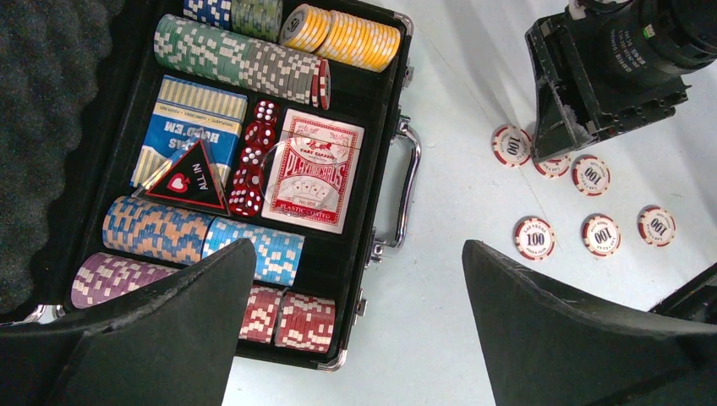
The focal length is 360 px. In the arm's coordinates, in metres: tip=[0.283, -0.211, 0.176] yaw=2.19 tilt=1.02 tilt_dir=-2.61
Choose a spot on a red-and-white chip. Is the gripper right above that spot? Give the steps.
Red-and-white chip: at (655, 220)
Going straight down, the gripper lands at: (330, 249)
Offset right in the image ≈ 0.330 m
Offset up in the image ≈ 0.029 m
Image right, in the arm's axes = (cos(yaw), sin(yaw)) = (cos(2.19), sin(2.19)) = (-0.580, 0.814)
Image up, in the arm's axes = (-sin(yaw), cos(yaw)) = (-0.814, -0.580)
Move = offset right × image right + offset up × image up = 0.330 × (-0.580, 0.814) + 0.029 × (-0.814, -0.580) = (-0.215, 0.252) m
Target = tip + move = (0.283, -0.211) + (-0.215, 0.252) = (0.068, 0.041) m
Distance to move = √((-0.215)² + 0.252²) = 0.331 m
Lined up (within 0.02 m)? 0.331 ≥ 0.02, so no
